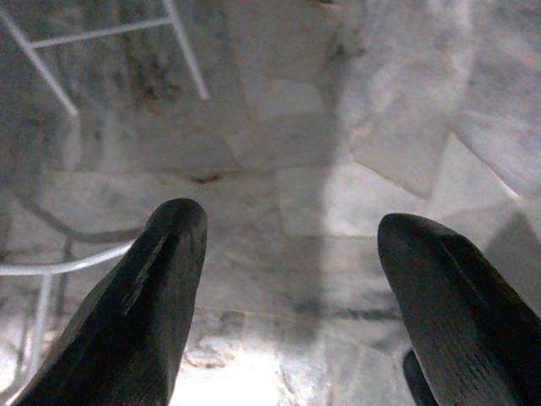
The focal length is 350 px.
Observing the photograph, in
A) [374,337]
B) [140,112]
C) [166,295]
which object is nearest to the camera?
[166,295]

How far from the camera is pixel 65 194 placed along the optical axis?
865 mm

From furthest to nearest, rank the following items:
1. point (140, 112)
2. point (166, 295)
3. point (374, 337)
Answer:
1. point (140, 112)
2. point (374, 337)
3. point (166, 295)

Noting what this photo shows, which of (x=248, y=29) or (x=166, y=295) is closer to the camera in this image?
(x=166, y=295)

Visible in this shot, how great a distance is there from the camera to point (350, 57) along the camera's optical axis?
752 millimetres

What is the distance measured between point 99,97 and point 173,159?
0.28 metres

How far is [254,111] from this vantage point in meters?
0.79

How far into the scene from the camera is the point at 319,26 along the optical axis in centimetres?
78.5

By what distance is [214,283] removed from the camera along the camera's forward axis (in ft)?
2.37

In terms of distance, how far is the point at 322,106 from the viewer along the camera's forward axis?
75.3 centimetres

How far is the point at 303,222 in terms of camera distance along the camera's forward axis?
0.70 meters

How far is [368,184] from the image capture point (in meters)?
0.68

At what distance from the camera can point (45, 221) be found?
868 millimetres

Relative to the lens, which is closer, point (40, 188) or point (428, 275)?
point (428, 275)

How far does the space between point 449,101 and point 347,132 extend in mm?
204

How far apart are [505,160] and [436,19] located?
0.33m

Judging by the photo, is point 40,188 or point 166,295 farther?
point 40,188

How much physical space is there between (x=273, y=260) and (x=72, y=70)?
2.491 feet

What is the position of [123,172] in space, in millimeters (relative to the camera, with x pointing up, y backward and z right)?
(73, -835, -366)

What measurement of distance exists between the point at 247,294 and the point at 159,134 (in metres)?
0.44

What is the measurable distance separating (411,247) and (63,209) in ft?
3.15

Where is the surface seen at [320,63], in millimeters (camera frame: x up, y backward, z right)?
(316, -772, 107)

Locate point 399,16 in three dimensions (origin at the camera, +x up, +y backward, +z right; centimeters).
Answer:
(40.2, -73.4, 27.2)
